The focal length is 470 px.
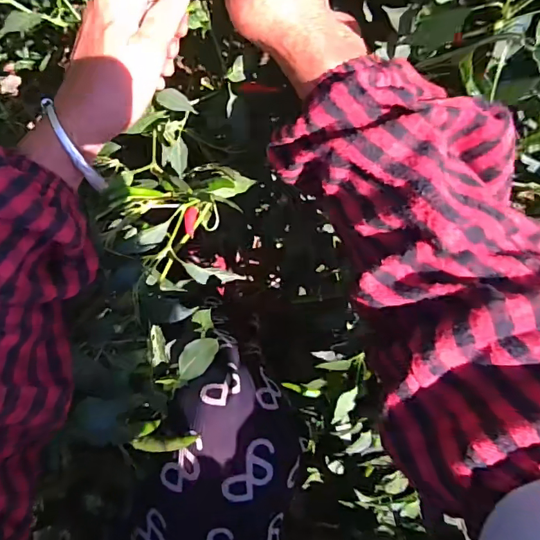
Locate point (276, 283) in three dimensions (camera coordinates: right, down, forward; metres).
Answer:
(0.004, 0.017, 0.733)

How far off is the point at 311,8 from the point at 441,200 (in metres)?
0.138

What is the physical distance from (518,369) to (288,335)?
496 millimetres

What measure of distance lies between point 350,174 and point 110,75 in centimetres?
14.5

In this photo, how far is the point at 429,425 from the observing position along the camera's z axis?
25.1 cm

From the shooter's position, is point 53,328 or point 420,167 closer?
point 420,167

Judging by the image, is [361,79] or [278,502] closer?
[361,79]

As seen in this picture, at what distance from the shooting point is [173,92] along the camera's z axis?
0.330m

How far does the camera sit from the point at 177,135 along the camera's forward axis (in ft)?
1.184

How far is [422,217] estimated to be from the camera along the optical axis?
23.3cm

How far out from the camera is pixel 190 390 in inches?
12.44

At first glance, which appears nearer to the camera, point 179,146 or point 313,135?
point 313,135

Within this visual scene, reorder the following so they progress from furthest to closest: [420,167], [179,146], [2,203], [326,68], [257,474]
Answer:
[179,146]
[257,474]
[326,68]
[420,167]
[2,203]

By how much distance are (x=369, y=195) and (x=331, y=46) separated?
89 millimetres

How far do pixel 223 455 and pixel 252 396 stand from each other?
0.137 feet

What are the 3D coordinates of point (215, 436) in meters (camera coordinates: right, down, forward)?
(-0.036, 0.102, 0.299)

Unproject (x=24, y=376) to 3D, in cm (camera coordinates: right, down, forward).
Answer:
(-13.4, 5.7, 24.1)

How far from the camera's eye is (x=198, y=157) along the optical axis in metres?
0.408

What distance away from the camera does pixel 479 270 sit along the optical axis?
0.240 meters

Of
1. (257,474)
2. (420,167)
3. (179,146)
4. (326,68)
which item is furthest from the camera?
(179,146)

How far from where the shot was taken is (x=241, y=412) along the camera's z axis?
1.011ft

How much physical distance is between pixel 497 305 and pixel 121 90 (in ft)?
0.708

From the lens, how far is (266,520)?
12.63 inches
